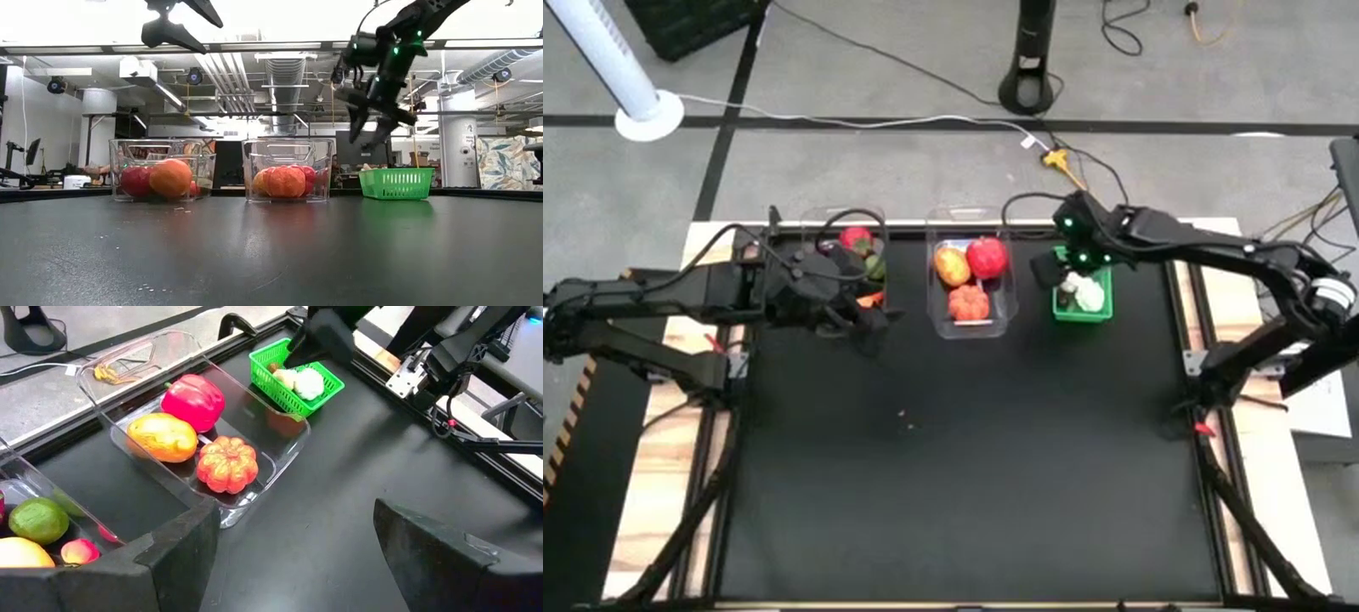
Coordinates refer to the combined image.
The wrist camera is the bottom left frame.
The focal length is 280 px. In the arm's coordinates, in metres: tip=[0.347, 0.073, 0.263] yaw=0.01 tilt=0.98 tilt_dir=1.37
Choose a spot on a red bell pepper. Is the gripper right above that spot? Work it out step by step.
Red bell pepper: at (194, 402)
Where the gripper would land: (215, 601)
Gap right in the image ≈ -0.067 m
Gap up in the image ≈ 0.235 m
Image right, in the arm's axes = (cos(yaw), sin(yaw)) = (cos(0.01), sin(0.01)) = (1.000, 0.010)
Image up, in the arm's axes = (-sin(yaw), cos(yaw)) = (-0.010, 1.000)
Move = gap right × image right + gap up × image up = -0.067 × (1.000, 0.010) + 0.235 × (-0.010, 1.000) = (-0.069, 0.234) m
New position = tip + move = (0.347, 0.073) + (-0.069, 0.234) = (0.278, 0.307) m
Distance to move = √((-0.069)² + 0.234²) = 0.244 m
Lined up (within 0.02 m)? 0.244 ≥ 0.02, so no
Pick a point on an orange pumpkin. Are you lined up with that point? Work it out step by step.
Orange pumpkin: at (227, 465)
Where the gripper would land: (215, 601)
Gap right in the image ≈ -0.012 m (as if seen from straight overhead; perspective puts the point's pixel right of the landing spot)
Gap up in the image ≈ 0.148 m
Image right, in the arm's axes = (cos(yaw), sin(yaw)) = (cos(0.01), sin(0.01)) = (1.000, 0.010)
Image up, in the arm's axes = (-sin(yaw), cos(yaw)) = (-0.010, 1.000)
Move = gap right × image right + gap up × image up = -0.012 × (1.000, 0.010) + 0.148 × (-0.010, 1.000) = (-0.013, 0.148) m
New position = tip + move = (0.347, 0.073) + (-0.013, 0.148) = (0.334, 0.221) m
Distance to move = √((-0.013)² + 0.148²) = 0.149 m
Lined up (within 0.02 m)? 0.149 ≥ 0.02, so no
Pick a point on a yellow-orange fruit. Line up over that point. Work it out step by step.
Yellow-orange fruit: at (163, 436)
Where the gripper would land: (215, 601)
Gap right in the image ≈ -0.095 m
Gap up in the image ≈ 0.177 m
Image right, in the arm's axes = (cos(yaw), sin(yaw)) = (cos(0.01), sin(0.01)) = (1.000, 0.010)
Image up, in the arm's axes = (-sin(yaw), cos(yaw)) = (-0.010, 1.000)
Move = gap right × image right + gap up × image up = -0.095 × (1.000, 0.010) + 0.177 × (-0.010, 1.000) = (-0.097, 0.176) m
New position = tip + move = (0.347, 0.073) + (-0.097, 0.176) = (0.250, 0.249) m
Distance to move = √((-0.097)² + 0.176²) = 0.201 m
Lined up before the move (within 0.02 m)? 0.201 ≥ 0.02, so no
